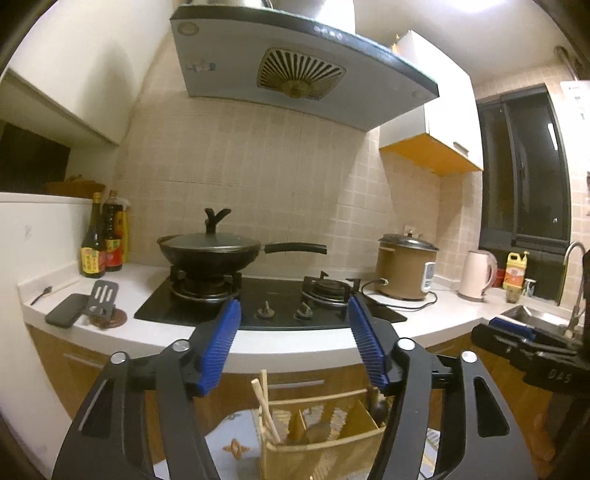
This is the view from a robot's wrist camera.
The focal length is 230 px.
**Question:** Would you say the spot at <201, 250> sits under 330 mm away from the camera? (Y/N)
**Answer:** N

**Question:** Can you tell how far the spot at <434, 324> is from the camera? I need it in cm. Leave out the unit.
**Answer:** 57.5

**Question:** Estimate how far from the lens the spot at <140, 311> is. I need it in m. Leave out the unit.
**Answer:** 0.414

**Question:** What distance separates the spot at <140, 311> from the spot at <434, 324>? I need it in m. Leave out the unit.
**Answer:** 0.805

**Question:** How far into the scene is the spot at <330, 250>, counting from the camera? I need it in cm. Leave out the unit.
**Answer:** 105.9

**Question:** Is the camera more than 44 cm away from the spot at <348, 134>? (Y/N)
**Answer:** Y

